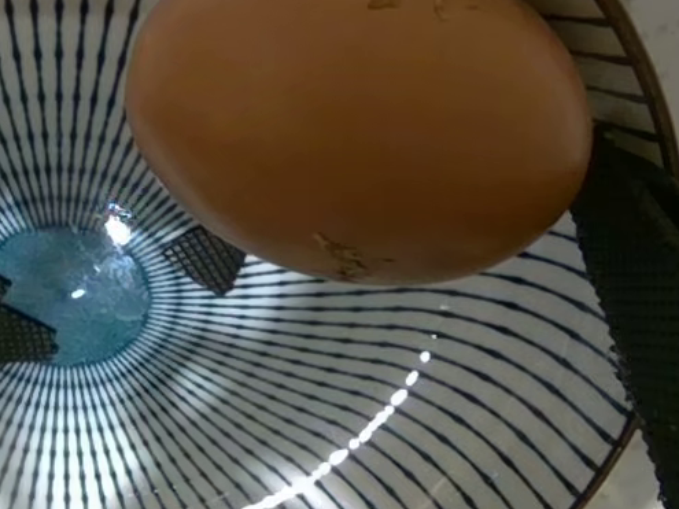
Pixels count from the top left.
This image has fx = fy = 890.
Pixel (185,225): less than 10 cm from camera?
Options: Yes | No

No

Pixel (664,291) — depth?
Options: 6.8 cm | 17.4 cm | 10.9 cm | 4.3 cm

10.9 cm

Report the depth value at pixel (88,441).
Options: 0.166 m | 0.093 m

0.166 m

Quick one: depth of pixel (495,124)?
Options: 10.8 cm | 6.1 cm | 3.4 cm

10.8 cm

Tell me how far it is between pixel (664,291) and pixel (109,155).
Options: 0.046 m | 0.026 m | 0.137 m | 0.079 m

0.079 m

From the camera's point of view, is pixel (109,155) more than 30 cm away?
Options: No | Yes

No

